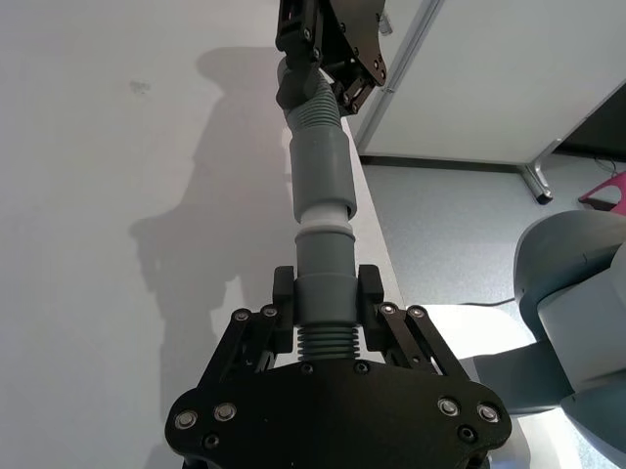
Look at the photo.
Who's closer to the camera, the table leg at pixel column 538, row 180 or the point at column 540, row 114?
The point at column 540, row 114

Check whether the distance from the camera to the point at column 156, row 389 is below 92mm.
Nope

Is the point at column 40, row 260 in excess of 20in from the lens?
Nope

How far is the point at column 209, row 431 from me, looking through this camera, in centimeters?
10.5cm

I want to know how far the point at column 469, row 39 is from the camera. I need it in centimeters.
128.9cm

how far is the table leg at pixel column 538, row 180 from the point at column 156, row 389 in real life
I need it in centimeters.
231.4cm

